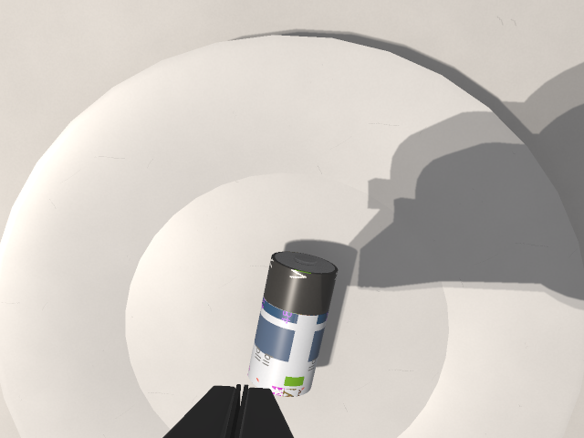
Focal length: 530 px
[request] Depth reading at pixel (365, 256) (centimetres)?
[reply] approximately 21.7 cm
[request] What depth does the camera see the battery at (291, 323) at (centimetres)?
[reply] approximately 19.6 cm
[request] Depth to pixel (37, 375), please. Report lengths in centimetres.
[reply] approximately 21.9 cm
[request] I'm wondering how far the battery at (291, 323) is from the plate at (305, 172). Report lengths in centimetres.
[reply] approximately 5.9 cm
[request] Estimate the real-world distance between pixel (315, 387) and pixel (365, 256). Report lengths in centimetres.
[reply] approximately 6.1 cm
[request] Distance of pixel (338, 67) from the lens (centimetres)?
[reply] approximately 19.2 cm
